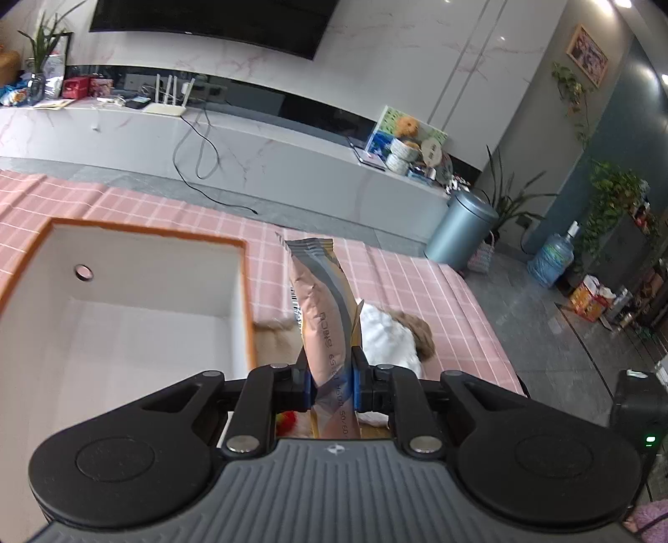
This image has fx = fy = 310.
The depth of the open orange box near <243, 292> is 0.8 feet.
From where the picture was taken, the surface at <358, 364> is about 0.4 feet away.
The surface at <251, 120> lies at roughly 4.5 feet from the camera.
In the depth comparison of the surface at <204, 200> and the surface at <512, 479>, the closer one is the surface at <512, 479>.
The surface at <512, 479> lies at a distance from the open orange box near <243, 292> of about 0.8 feet.
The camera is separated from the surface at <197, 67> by 3.8 feet.
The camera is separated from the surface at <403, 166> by 5.0 feet.
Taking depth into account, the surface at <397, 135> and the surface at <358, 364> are 5.2 feet apart.
